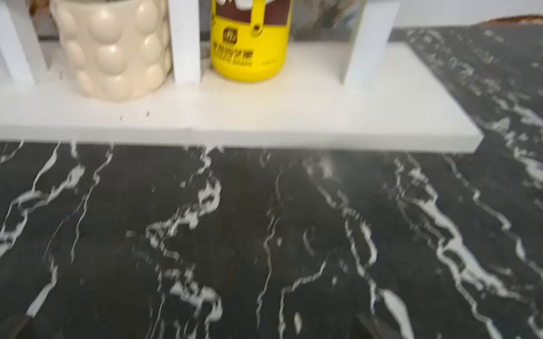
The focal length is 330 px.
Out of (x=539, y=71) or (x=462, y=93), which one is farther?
(x=539, y=71)

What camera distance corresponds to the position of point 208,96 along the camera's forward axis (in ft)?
0.932

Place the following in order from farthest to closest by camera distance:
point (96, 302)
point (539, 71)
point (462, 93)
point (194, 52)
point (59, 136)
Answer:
1. point (539, 71)
2. point (462, 93)
3. point (194, 52)
4. point (59, 136)
5. point (96, 302)

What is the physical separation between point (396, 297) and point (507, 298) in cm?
5.9

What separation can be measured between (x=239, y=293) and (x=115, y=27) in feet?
0.635

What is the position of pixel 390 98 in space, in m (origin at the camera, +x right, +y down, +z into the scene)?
(0.096, -0.058, 0.309)

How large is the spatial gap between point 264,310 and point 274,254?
0.033 meters

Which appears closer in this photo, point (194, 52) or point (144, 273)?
point (144, 273)

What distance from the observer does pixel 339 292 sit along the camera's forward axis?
0.200 meters

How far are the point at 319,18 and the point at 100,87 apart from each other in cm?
32.3

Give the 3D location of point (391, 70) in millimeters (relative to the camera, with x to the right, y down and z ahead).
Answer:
(108, -90, 343)

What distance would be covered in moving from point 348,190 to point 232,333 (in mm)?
125

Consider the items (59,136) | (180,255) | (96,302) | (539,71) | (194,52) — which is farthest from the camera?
(539,71)

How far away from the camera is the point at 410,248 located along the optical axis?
0.750 ft

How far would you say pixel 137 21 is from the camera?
231 millimetres

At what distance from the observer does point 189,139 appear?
0.259m

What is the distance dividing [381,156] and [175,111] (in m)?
0.166

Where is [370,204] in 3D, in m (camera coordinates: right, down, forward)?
(0.063, 0.021, 0.248)

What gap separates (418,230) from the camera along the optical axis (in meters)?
0.239

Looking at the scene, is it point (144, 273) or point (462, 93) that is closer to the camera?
point (144, 273)

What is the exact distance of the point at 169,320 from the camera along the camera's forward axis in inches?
6.77

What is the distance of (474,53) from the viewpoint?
42.3 cm

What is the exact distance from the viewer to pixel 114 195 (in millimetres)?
218
